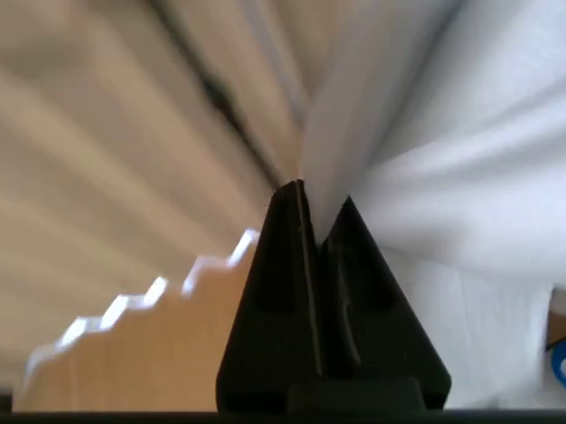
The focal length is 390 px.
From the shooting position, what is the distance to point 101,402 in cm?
123.1

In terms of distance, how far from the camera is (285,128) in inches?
32.90

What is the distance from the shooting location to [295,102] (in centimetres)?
78.8

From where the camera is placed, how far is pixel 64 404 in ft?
4.17
